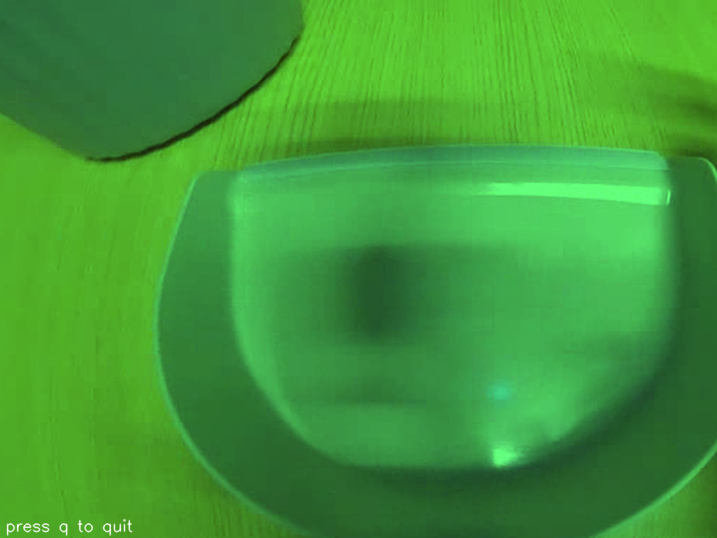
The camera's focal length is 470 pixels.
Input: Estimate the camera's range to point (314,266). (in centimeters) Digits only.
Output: 15.4
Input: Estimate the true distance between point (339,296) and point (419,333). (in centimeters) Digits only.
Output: 3.0
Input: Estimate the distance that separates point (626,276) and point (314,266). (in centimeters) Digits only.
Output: 10.5
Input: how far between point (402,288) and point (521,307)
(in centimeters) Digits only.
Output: 3.9
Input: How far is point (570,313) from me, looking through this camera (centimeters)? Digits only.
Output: 13.4
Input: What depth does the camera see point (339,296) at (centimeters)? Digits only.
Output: 15.1
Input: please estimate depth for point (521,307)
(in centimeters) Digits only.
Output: 13.8
